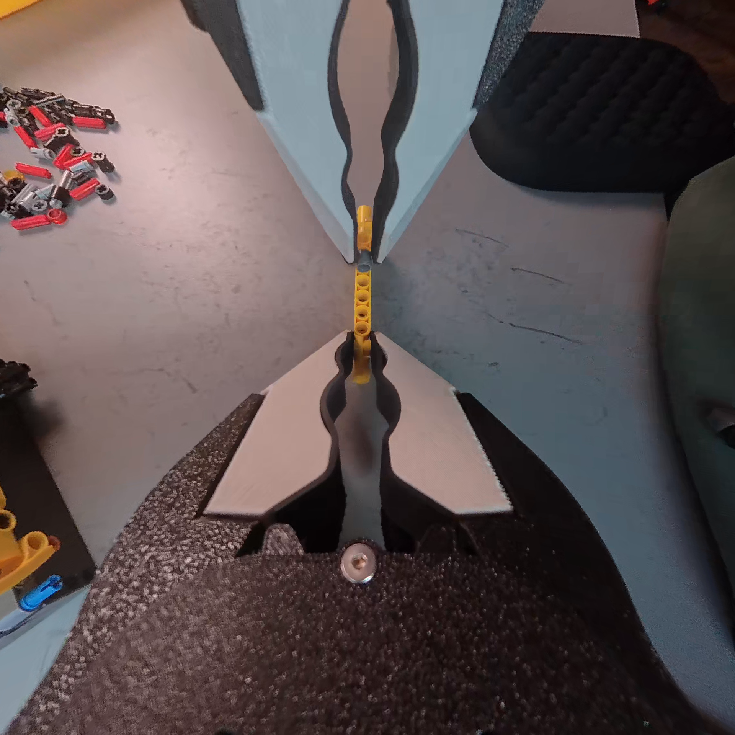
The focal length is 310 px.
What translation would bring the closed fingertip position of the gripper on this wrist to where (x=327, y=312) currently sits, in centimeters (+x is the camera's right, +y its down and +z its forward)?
(-2.2, -1.5, 1.5)

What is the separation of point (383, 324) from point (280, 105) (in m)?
0.102

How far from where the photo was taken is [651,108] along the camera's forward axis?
0.673 ft

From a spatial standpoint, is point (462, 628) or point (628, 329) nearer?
point (462, 628)

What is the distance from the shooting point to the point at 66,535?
12.3 centimetres

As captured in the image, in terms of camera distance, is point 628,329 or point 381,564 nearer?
point 381,564

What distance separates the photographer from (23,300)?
0.154m

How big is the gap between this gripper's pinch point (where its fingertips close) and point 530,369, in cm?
9.1

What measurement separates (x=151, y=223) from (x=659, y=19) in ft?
8.722

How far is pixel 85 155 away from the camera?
0.175 meters

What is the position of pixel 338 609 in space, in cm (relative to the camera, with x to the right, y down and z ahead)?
(-0.4, 3.7, 4.7)

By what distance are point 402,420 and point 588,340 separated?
0.491ft

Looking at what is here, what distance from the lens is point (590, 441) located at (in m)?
0.160

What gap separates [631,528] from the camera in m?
0.149

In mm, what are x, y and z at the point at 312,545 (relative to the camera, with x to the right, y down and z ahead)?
(-24, 78, 135)

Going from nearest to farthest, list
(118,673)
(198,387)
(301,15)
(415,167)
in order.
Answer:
(118,673) < (301,15) < (415,167) < (198,387)

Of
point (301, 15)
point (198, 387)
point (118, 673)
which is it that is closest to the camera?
point (118, 673)

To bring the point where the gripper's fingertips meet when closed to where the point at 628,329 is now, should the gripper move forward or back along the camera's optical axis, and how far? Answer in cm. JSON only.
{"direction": "forward", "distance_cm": 2.7}

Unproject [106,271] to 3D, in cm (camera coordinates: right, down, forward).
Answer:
(-13.7, -5.0, 16.2)

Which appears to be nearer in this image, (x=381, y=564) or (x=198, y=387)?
(x=381, y=564)

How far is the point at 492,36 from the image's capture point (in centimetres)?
7.8

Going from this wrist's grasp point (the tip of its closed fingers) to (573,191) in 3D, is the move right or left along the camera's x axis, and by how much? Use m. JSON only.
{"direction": "right", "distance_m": 0.138}

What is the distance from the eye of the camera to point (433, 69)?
82 mm

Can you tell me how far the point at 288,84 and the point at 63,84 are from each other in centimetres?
22.8

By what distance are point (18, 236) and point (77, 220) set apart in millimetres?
29

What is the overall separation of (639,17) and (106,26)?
250.1 cm

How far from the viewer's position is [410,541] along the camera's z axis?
5.46 inches
